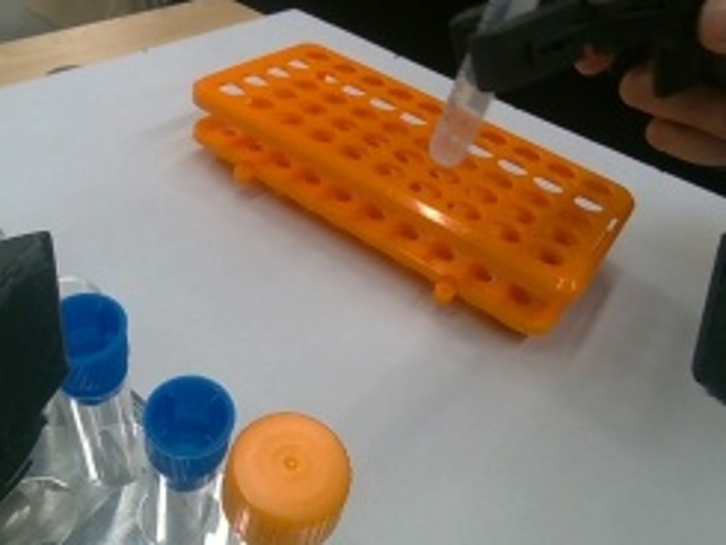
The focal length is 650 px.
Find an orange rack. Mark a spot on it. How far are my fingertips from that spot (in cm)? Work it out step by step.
Where the fingertips would meet: pixel (368, 254), depth ~ 11.2 cm
Orange rack: pixel (502, 223), depth ~ 32.2 cm
Ahead = object depth - fingertip depth = 32.2 - 11.2 = 21.0 cm
Right of the fingertips ~ 8.6 cm
Down from the fingertips ~ -1.2 cm
Straight-line distance = sqrt(ahead**2 + right**2 + down**2) = sqrt(21.0**2 + 8.6**2 + (-1.2)**2) = 22.7 cm
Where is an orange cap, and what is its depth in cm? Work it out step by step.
Position in the image: (285, 472)
Edges: (225, 464), (343, 503)
Apparent size = sqrt((343 - 225)**2 + (503 - 464)**2) = 124 px
True size ~ 2.0 cm
Distance from the camera = focal length * true size / apparent size = 650 * 2.0 / 124 = 10.5 cm
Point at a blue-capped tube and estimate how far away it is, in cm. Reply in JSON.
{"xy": [191, 413], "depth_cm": 11.9}
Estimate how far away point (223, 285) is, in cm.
32.2
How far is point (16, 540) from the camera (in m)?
0.141
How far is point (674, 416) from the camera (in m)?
0.303
